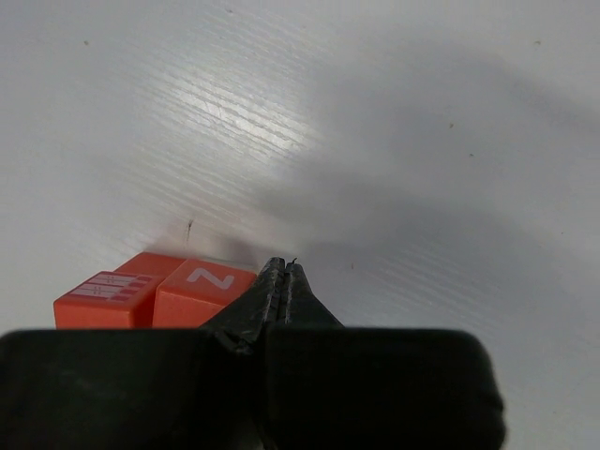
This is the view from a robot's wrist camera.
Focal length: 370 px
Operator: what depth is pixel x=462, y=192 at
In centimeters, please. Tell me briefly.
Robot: I'd estimate 16.5 centimetres.
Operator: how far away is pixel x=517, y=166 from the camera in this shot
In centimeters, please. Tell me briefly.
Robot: Looks like 16.0 centimetres.
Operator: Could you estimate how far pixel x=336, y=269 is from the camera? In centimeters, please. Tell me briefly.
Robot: It's roughly 17.9 centimetres from the lens.
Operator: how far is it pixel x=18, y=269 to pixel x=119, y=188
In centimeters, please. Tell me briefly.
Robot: Approximately 7.5 centimetres.
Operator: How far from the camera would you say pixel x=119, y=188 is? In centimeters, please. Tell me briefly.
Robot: About 17.6 centimetres from the camera.
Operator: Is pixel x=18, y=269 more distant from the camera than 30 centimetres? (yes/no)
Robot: no
